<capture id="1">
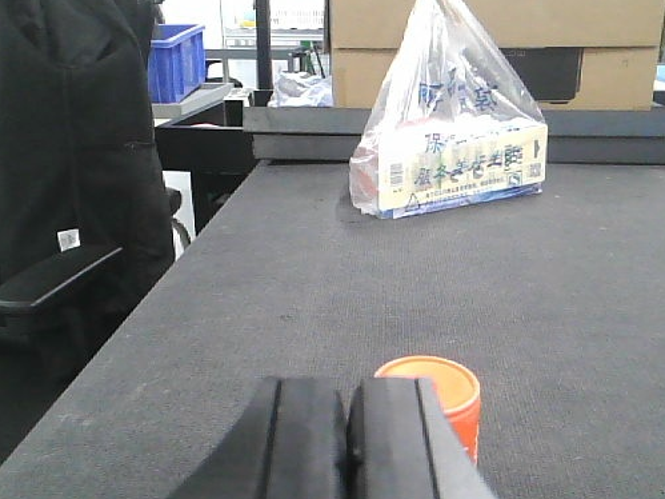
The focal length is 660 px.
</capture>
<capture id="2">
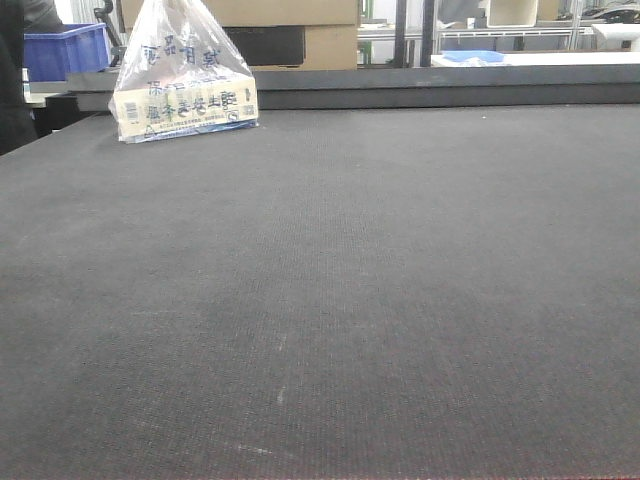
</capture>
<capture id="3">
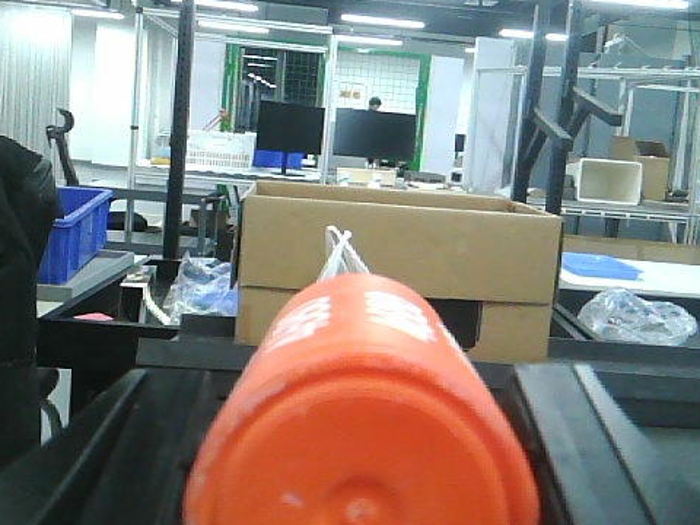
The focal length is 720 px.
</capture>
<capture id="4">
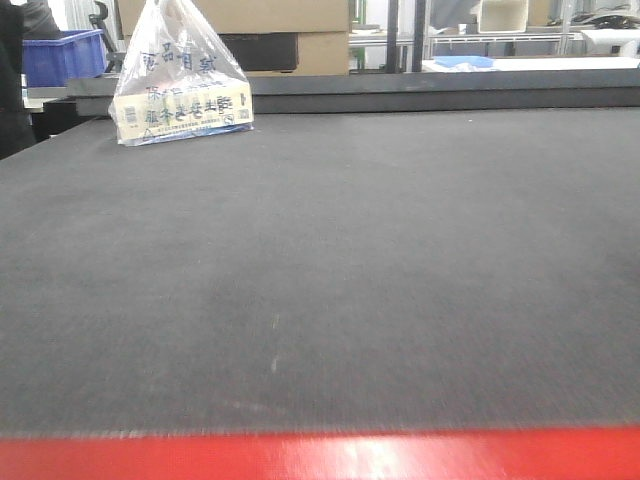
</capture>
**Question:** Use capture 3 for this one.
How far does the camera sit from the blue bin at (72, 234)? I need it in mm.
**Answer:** 1428

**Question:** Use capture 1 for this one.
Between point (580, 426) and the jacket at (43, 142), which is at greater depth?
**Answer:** jacket at (43, 142)

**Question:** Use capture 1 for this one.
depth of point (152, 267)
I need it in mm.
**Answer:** 1018

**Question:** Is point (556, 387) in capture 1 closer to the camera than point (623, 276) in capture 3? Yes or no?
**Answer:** yes

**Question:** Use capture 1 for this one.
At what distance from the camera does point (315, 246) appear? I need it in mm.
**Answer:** 645

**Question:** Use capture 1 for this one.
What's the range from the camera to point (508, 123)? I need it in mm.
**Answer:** 744

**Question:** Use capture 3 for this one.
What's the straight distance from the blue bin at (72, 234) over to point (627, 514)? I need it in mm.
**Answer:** 1473

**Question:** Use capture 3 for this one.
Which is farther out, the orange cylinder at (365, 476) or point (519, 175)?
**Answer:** point (519, 175)

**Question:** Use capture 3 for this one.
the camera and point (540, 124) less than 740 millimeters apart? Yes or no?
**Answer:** no

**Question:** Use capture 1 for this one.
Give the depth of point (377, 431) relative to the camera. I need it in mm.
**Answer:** 92

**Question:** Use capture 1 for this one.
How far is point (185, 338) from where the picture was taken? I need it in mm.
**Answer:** 478

